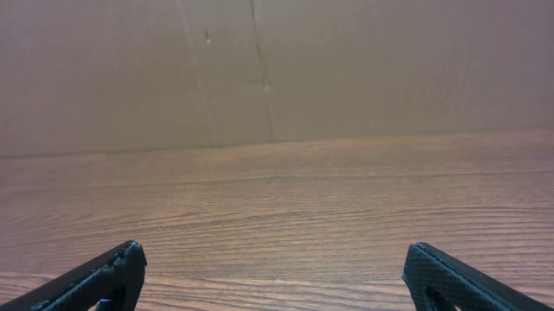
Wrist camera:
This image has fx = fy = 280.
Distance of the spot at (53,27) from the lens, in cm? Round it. 59
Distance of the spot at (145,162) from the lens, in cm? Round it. 63
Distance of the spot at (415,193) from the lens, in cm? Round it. 41
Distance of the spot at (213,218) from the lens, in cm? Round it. 42
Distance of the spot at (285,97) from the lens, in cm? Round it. 59
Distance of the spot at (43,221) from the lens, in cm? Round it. 47
